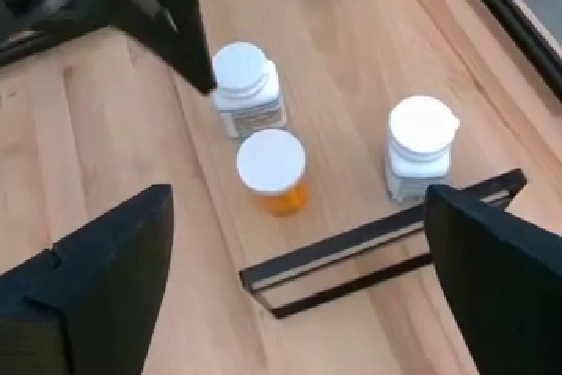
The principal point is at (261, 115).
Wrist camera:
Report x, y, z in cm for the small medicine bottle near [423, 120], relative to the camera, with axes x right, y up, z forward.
(10.3, -0.2, 31.4)
